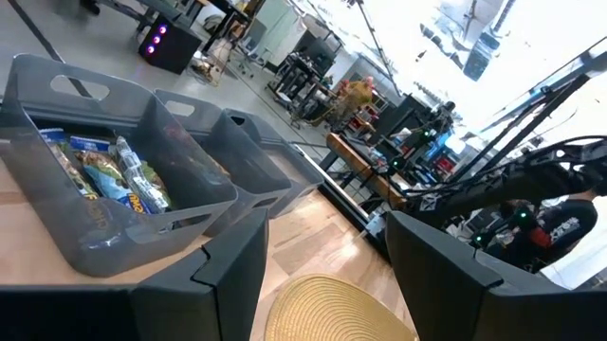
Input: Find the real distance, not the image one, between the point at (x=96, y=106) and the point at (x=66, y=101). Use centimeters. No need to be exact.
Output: 3 cm
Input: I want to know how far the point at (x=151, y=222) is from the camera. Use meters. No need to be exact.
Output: 0.24 m
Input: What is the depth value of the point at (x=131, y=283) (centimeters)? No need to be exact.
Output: 26 cm
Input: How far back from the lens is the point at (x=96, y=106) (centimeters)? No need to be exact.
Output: 34 cm
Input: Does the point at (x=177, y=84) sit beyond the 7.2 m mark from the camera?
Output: no
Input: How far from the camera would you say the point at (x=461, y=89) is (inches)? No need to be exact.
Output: 170 in
